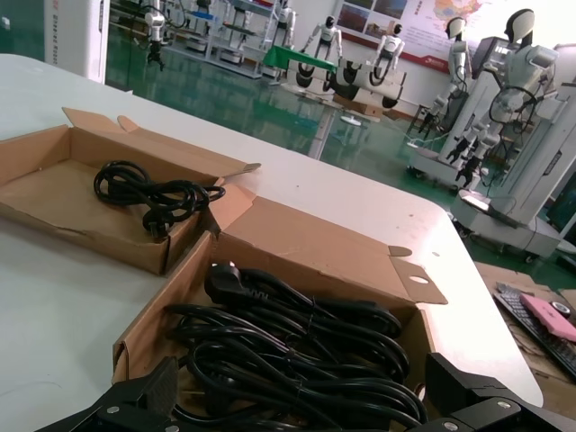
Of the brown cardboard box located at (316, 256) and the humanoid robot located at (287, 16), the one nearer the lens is the brown cardboard box.
